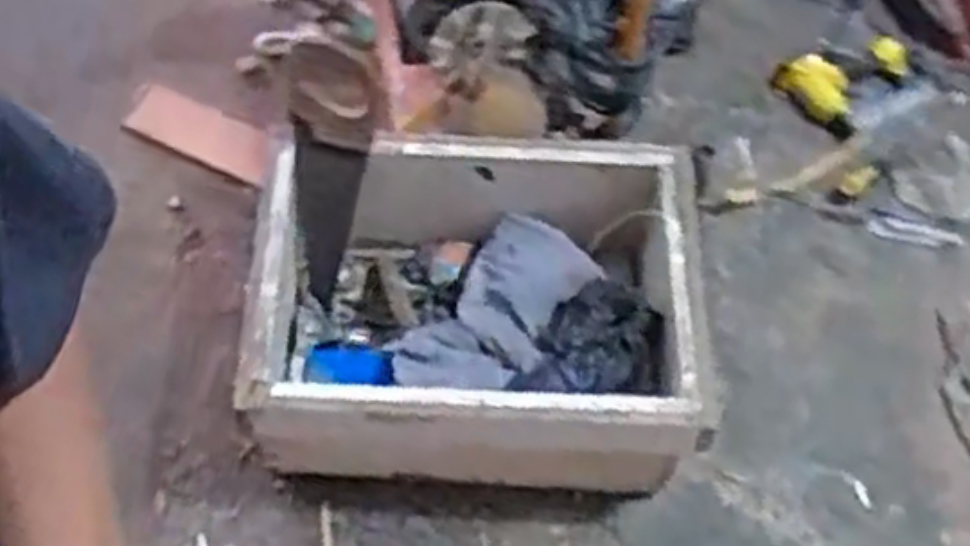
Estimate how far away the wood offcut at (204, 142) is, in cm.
180.1
